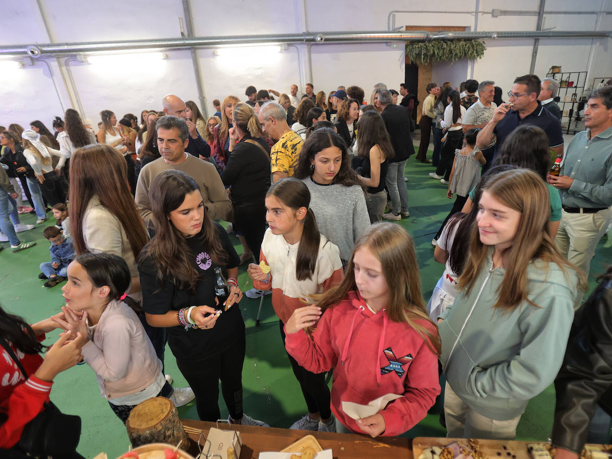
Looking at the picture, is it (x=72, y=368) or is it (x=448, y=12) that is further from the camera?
(x=448, y=12)

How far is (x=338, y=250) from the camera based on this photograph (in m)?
1.82

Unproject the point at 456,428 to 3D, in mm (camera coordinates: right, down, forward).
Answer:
(811, 1070, 1667)

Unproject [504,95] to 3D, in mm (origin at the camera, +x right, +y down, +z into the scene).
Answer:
(7554, -5093, 11476)

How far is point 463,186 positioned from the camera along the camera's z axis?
3.39m

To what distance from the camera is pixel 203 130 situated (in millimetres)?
5588

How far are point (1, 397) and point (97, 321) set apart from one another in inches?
17.4

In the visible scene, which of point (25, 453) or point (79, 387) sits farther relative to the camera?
point (79, 387)

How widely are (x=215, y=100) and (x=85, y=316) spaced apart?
760cm

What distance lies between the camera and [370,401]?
4.30ft

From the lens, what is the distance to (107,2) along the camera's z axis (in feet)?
26.3

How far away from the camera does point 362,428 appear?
3.89 feet

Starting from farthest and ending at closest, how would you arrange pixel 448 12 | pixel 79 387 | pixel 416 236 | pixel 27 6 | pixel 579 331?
pixel 448 12 > pixel 27 6 > pixel 416 236 > pixel 79 387 > pixel 579 331

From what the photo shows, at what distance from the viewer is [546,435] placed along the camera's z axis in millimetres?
1927

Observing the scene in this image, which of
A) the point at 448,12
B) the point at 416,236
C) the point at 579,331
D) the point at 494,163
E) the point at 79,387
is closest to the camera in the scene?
the point at 579,331

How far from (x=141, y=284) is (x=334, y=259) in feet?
3.23

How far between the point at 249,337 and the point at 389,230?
7.50 ft

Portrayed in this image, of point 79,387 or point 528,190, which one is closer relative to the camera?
point 528,190

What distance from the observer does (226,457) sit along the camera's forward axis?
117 cm

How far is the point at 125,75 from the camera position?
872 centimetres

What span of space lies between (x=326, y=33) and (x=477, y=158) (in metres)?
7.55

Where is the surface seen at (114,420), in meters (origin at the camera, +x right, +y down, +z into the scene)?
(-1.39, 1.39, 2.42)

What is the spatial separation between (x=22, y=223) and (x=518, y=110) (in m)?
8.19
